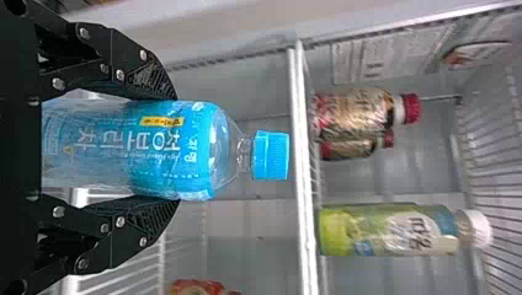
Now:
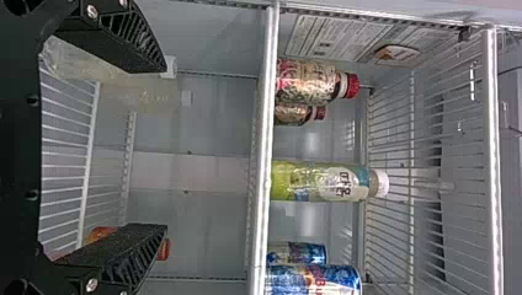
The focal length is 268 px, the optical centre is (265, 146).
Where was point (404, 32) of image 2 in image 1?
[475, 27]
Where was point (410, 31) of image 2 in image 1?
[484, 23]
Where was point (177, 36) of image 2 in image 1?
[225, 92]
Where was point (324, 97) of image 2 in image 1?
[376, 129]
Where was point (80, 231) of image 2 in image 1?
[161, 285]
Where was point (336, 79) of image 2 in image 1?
[387, 105]
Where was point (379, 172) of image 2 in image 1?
[473, 214]
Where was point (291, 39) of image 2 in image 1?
[334, 70]
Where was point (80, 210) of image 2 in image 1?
[160, 265]
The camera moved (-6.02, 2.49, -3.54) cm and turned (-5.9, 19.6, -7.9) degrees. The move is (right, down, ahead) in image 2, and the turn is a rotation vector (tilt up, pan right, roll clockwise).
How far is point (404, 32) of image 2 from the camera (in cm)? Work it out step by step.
Same point in image 1: (475, 27)
Lens distortion: small
With the camera's turn undone = (475, 27) rotated by (5.9, -19.6, 7.9) degrees = (373, 38)
Shift in x = 373 - 404 = -31 px
Pixels from centre = 373 - 265 = 108 px
Depth = (focal length · move right - pixels from centre · move ahead) / shift = (268 · (-6.02) - 108 · (-3.54)) / (-31) = (-1613.36 - (-382.32)) / (-31) = -1231.04 / (-31) = 39.7 cm
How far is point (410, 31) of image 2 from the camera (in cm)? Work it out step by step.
Same point in image 1: (484, 23)
Lens distortion: small
With the camera's turn undone = (484, 23) rotated by (5.9, -19.6, 7.9) degrees = (380, 37)
Shift in x = 380 - 410 = -30 px
Pixels from centre = 380 - 265 = 115 px
Depth = (focal length · move right - pixels from centre · move ahead) / shift = (268 · (-6.02) - 115 · (-3.54)) / (-30) = (-1613.36 - (-407.1)) / (-30) = -1206.26 / (-30) = 40.2 cm
